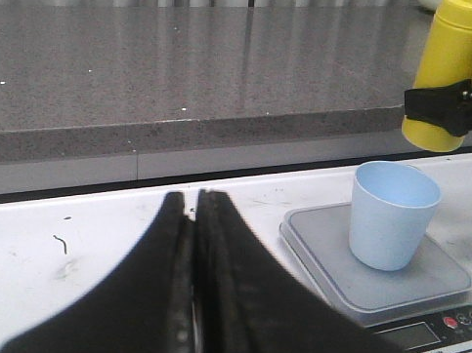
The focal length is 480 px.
**After a horizontal flip (left swapped with right), which half of the image would the cup at (379, 241) be in, left or right?**
Left.

**Is the cup at (379, 241) closest to the right or left edge of the photo?**
Right.

